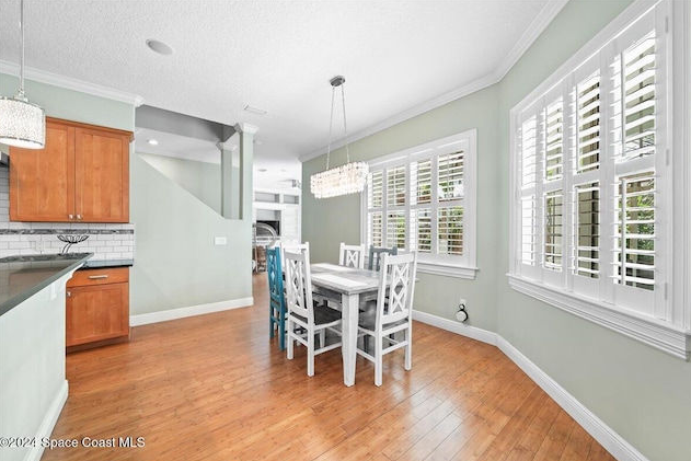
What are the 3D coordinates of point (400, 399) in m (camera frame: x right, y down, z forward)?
(0.40, 1.24, 2.12)

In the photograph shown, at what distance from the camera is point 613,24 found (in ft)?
5.33

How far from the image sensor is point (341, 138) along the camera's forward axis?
517 centimetres

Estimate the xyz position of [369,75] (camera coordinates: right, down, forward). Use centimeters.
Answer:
(25, -164, 304)

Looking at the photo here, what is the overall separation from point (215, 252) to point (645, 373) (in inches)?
181

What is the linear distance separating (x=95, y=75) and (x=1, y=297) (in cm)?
316

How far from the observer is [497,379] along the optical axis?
2399 millimetres

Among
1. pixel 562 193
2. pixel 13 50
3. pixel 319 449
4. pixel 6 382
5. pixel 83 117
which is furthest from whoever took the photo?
pixel 83 117

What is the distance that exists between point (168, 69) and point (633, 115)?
3.82m

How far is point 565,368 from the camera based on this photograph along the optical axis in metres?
2.01

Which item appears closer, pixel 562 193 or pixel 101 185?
pixel 562 193

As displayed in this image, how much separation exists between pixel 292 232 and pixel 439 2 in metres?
9.69

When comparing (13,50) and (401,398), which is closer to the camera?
(401,398)

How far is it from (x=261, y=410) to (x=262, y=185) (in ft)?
28.9

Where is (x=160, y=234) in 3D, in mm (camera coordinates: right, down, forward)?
(-2498, 58, 3910)

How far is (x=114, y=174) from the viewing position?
3.21 meters

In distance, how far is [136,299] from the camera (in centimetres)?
375

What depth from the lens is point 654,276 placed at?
141 centimetres

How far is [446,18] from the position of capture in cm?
222

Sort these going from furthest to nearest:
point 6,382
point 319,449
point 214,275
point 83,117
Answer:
point 214,275
point 83,117
point 319,449
point 6,382

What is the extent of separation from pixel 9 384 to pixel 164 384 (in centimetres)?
126

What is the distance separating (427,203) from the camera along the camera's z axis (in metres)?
3.78

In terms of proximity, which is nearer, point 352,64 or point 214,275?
point 352,64
